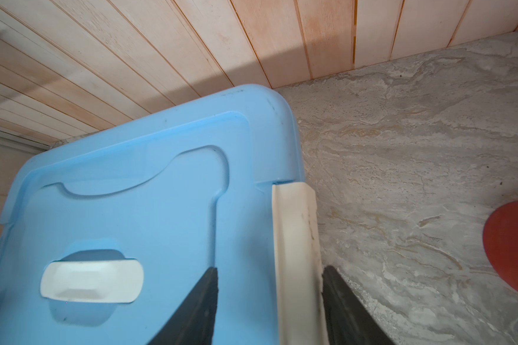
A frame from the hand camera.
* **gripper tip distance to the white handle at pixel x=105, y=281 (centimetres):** 12.4
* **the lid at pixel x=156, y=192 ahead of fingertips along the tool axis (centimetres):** 6.2
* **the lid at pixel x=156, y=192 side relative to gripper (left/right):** left
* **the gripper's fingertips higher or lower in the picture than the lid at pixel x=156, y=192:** lower
